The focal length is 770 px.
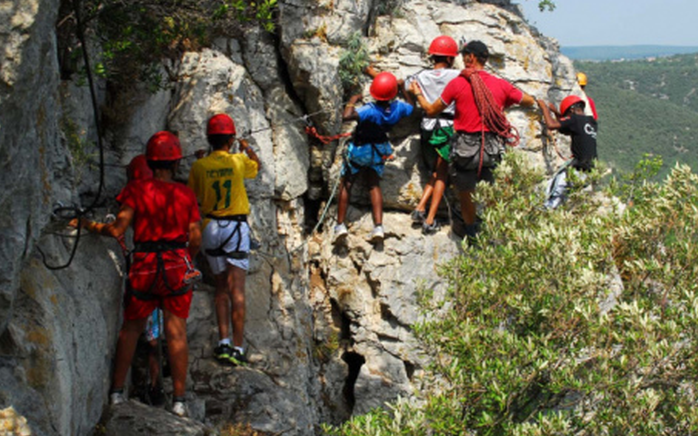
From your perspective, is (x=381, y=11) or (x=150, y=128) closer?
(x=150, y=128)

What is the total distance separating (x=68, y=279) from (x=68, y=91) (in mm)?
1898

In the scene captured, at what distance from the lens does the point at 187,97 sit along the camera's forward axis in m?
9.18

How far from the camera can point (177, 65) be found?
30.5 feet

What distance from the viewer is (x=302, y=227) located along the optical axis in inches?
408

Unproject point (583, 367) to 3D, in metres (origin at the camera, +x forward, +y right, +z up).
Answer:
(6.12, 1.88, -1.20)

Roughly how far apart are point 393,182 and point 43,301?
5.20 m

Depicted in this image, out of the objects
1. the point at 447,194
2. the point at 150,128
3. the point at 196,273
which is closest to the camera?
the point at 196,273

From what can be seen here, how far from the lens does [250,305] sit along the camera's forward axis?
9175mm

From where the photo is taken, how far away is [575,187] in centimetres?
780

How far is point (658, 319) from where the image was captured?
20.7ft

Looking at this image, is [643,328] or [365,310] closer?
[643,328]

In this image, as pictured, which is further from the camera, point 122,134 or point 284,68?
point 284,68

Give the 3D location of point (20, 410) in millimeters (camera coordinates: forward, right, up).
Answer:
(5455, -2226, -1308)

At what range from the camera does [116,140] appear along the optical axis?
8663mm

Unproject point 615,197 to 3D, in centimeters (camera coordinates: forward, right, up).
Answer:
(734, 258, 19)

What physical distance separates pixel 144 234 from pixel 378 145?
11.6 feet

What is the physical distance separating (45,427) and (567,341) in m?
3.95

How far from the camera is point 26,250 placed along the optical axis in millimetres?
5525

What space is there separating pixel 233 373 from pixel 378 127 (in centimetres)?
343

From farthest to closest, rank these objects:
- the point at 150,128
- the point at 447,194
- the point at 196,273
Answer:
the point at 447,194 > the point at 150,128 > the point at 196,273

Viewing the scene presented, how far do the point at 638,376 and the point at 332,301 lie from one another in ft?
16.3

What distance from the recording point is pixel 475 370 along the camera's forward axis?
6.03 metres
